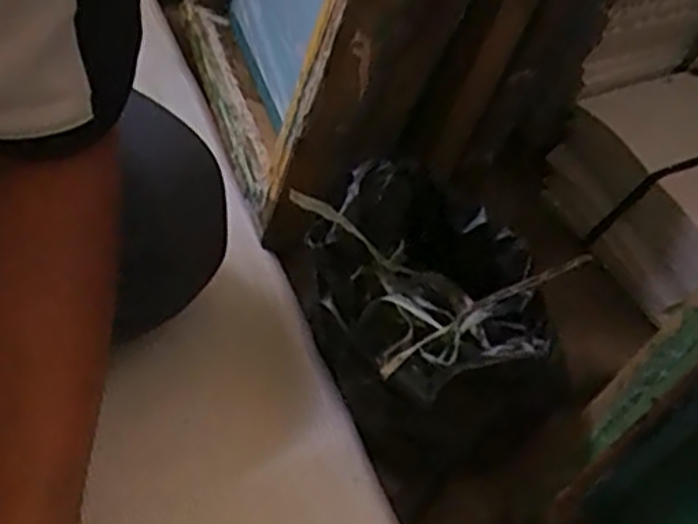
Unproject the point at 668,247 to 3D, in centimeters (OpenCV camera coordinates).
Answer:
(24.0, -1.1, 58.1)

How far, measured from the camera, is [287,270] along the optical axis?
23.21 inches

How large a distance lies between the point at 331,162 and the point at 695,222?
0.264 metres

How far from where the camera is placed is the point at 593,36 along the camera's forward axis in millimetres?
619

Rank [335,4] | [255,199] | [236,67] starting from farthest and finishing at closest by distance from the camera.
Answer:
1. [236,67]
2. [255,199]
3. [335,4]

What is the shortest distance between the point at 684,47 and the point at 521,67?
0.508ft

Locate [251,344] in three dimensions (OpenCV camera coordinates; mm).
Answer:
(-67, 57, 538)

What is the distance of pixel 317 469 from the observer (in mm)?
480

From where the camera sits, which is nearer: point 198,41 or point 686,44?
point 686,44

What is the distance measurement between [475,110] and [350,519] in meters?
0.331

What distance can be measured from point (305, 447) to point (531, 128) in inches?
12.77

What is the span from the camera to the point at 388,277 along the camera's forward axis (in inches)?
19.67

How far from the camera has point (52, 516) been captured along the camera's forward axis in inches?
15.04

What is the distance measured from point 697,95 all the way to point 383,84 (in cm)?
27.1

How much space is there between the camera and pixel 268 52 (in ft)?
2.228

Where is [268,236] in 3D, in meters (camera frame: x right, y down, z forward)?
(-0.060, -0.019, 0.586)

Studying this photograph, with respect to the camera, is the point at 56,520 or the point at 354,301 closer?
the point at 56,520

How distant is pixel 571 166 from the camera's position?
2.113 ft

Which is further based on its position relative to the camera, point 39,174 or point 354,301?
point 354,301

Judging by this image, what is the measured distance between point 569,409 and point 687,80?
0.317 m

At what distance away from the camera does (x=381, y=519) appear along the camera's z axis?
468 millimetres

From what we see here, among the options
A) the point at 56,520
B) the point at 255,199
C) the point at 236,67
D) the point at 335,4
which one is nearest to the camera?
the point at 56,520

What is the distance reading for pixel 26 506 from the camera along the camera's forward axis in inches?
14.93
